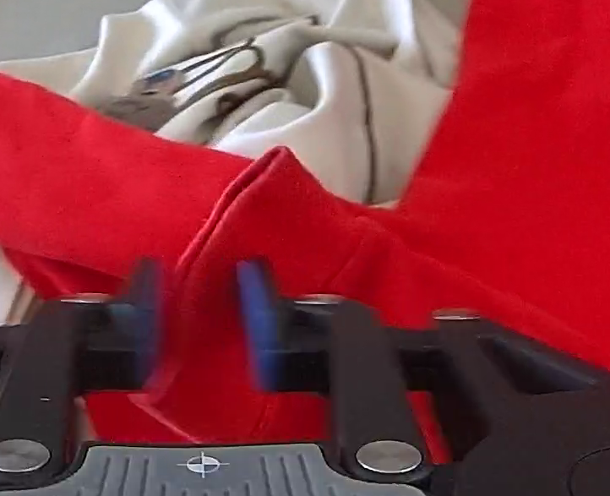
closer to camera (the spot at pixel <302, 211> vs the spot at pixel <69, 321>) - the spot at pixel <69, 321>
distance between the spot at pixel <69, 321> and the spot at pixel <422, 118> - 21.2 centimetres
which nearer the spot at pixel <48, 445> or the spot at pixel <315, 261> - the spot at pixel <48, 445>
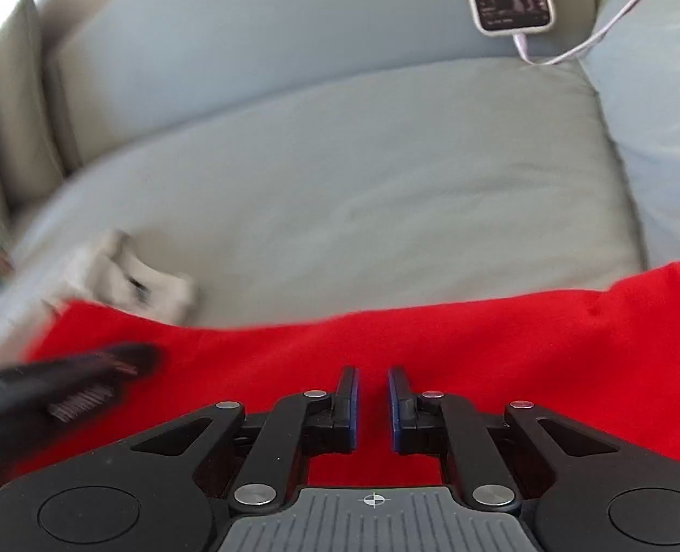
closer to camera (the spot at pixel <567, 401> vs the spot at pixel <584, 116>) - the spot at pixel <567, 401>
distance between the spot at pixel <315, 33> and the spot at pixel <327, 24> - 1.8 centimetres
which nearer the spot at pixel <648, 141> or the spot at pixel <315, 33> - the spot at pixel <648, 141>
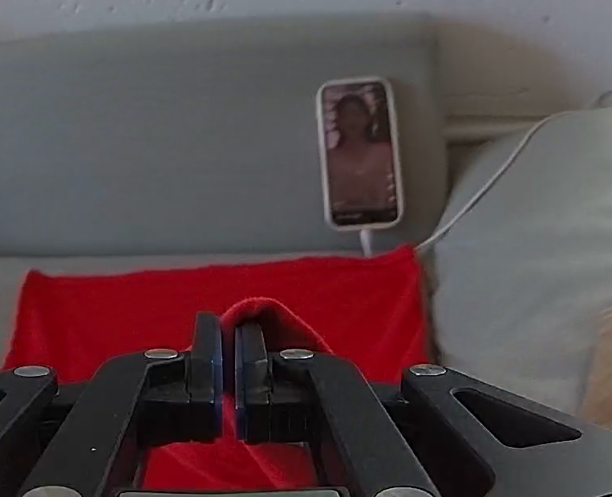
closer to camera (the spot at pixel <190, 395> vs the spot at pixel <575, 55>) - the spot at pixel <190, 395>
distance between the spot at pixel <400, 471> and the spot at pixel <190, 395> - 4.1 centimetres
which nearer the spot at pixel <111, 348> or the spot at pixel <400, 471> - the spot at pixel <400, 471>
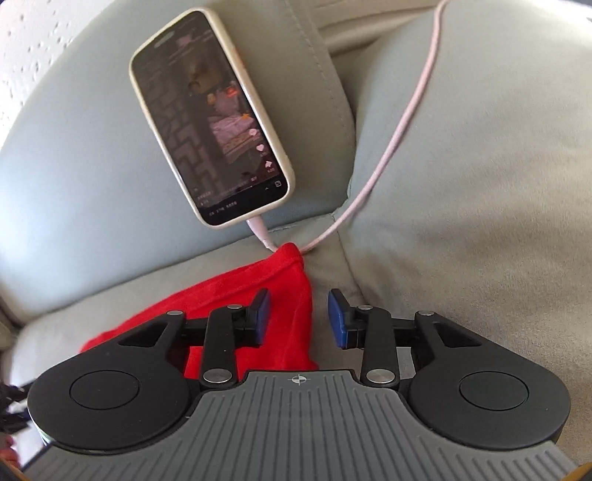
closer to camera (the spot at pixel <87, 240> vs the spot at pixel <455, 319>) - the spot at pixel <455, 319>
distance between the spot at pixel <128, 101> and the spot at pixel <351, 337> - 21.2 centimetres
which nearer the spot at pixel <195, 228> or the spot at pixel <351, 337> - the spot at pixel <351, 337>
